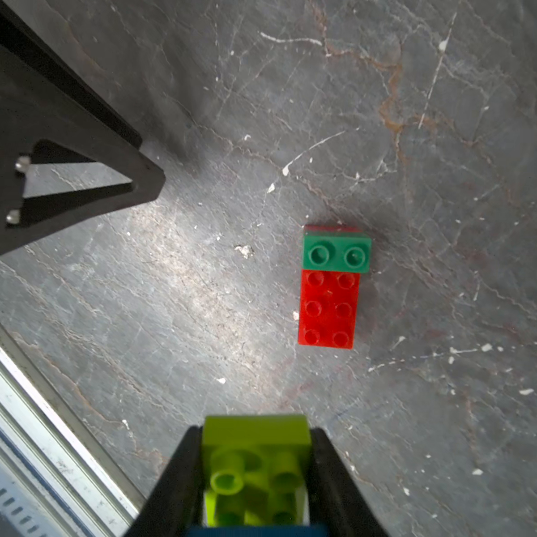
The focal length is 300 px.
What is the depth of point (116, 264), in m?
0.206
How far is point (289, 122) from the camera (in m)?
0.168
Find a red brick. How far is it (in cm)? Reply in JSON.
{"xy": [328, 309], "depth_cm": 16.6}
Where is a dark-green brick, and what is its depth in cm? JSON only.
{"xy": [338, 253], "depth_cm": 14.3}
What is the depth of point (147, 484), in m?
0.249
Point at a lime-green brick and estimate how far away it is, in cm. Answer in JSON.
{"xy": [257, 465], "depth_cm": 8.6}
